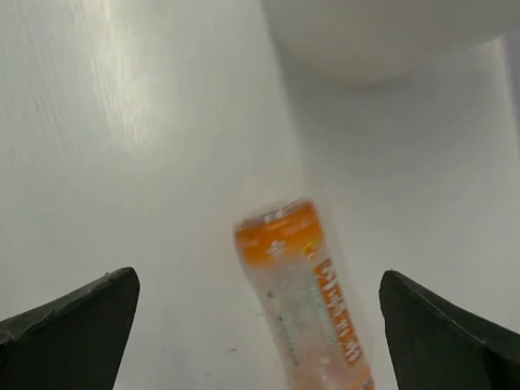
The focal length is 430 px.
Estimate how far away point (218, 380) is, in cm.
35.5
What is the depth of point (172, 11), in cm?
32.8
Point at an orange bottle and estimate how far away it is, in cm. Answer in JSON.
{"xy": [279, 241], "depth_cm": 29.5}
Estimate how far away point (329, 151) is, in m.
0.37
